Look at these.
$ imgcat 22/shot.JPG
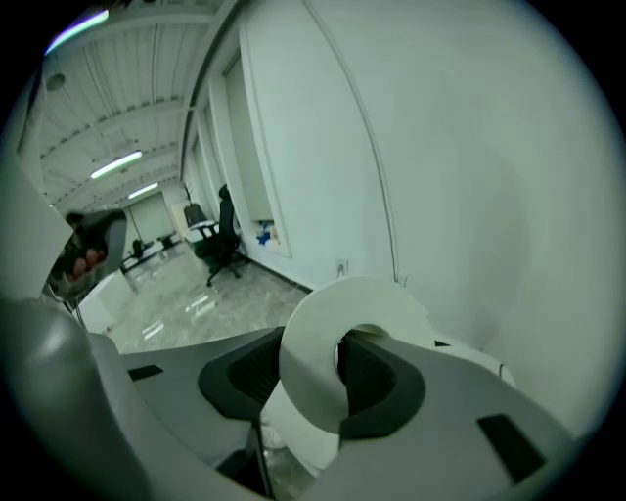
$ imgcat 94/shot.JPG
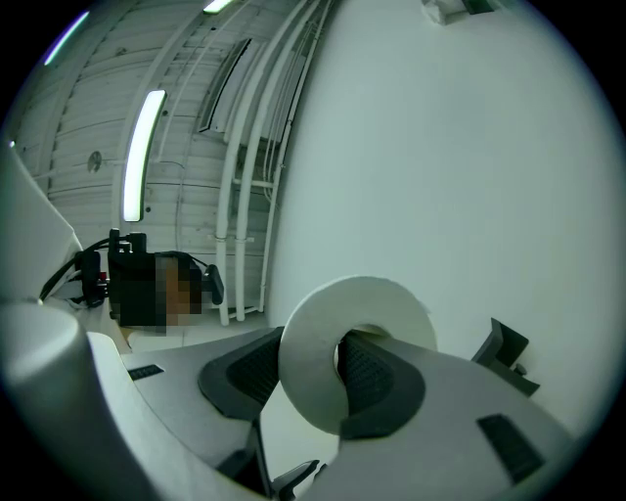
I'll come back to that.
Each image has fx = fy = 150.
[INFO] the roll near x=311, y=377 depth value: 7.7 centimeters
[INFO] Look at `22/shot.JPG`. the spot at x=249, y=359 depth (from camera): 6.0 centimeters
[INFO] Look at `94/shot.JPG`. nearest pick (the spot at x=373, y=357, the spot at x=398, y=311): the spot at x=373, y=357
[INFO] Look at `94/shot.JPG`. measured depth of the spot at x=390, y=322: 8.4 centimeters
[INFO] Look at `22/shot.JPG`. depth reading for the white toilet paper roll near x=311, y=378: 7.7 centimeters
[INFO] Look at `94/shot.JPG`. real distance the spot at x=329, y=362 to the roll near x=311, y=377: 1.5 centimeters
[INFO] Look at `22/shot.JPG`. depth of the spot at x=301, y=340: 8.2 centimeters
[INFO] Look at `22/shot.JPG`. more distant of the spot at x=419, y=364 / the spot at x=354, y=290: the spot at x=354, y=290
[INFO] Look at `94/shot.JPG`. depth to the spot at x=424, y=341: 8.1 centimeters
